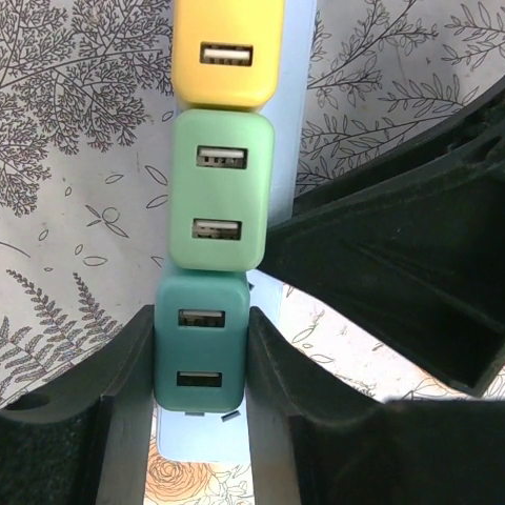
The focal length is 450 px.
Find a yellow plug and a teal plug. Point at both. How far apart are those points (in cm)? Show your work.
Yellow plug: pixel (227, 31), depth ~ 10.4 cm
Teal plug: pixel (202, 305), depth ~ 11.9 cm
Difference in the image plane ~ 6.5 cm
Depth difference = 11.9 - 10.4 = 1.5 cm
Distance = sqrt(difference in the image plane**2 + depth difference**2) = sqrt(6.5**2 + 1.5**2) = 6.7 cm
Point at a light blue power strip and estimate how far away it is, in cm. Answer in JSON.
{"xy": [205, 437], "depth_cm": 18.2}
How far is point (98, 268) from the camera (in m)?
0.19
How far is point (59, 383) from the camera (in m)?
0.08
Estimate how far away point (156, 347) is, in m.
0.12
